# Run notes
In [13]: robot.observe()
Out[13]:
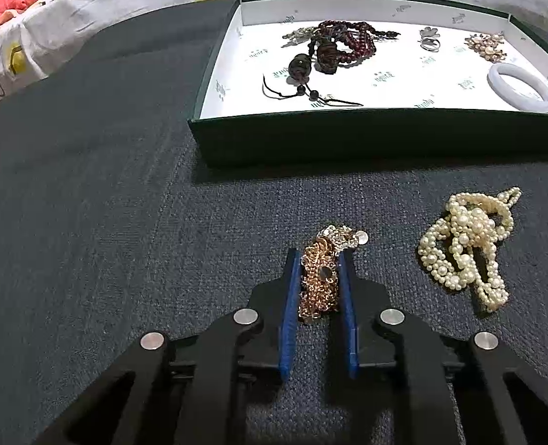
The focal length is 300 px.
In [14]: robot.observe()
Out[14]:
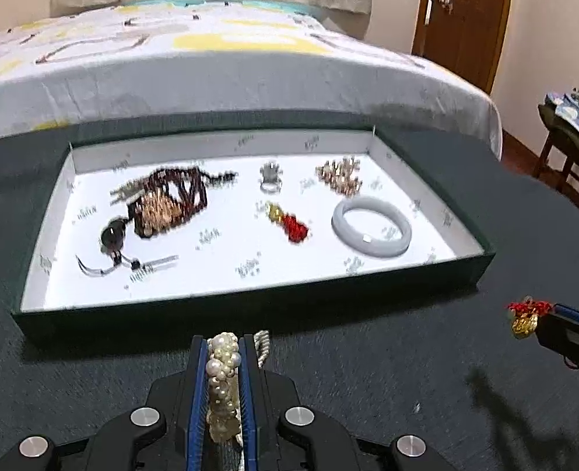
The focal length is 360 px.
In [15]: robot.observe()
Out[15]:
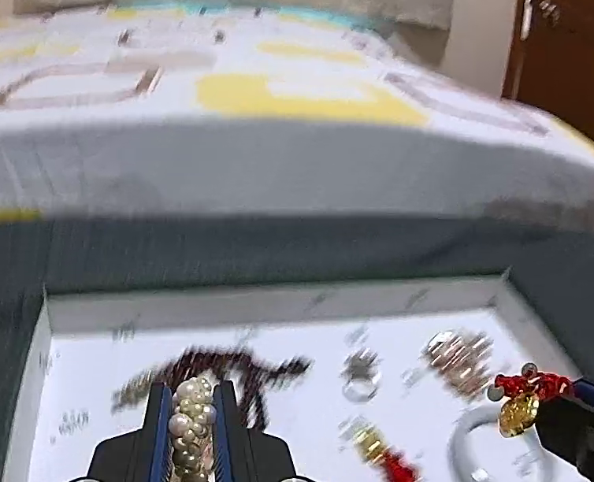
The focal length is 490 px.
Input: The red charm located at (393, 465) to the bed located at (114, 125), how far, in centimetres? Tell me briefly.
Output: It's about 38.5 cm.
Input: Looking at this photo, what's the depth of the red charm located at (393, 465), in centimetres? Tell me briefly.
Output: 22.8 cm from the camera.
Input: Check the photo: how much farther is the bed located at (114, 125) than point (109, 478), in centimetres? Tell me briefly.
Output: Around 36.1 cm, I think.
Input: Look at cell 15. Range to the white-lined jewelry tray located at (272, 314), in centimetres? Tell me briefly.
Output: The depth is 30.7 cm.
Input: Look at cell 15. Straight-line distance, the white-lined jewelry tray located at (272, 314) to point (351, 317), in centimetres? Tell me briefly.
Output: Roughly 5.6 cm.
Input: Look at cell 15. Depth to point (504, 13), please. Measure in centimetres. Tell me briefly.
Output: 188.3 cm, roughly.
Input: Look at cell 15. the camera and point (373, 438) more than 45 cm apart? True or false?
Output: False.
